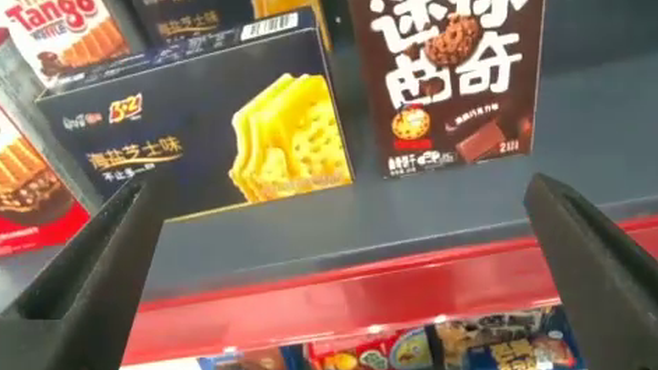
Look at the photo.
Q1. What's the distance from my viewpoint to point (484, 240)? Answer in a sentence.
A1. It's 0.248 m away.

Q2. How far into the scene is point (482, 18), counting from the camera? Tell me briefly.
A2. Maybe 0.226 m.

Q3. How far away from the viewer does point (351, 300) sit? Tell me briefly.
A3. About 0.256 m from the camera.

Q4. From the camera, how far is point (218, 345)? Tell me briefly.
A4. 0.272 m from the camera.

Q5. Kindly provide the distance between point (482, 18) and point (179, 95). Tell me briefly.
A5. approx 0.159 m

Q6. Need depth of point (179, 95) from the camera. Answer in a sentence.
A6. Point (179, 95) sits about 0.249 m away.

Q7. Please tell me the depth of point (407, 60) as seen from the camera. Tell me briefly.
A7. About 0.238 m.

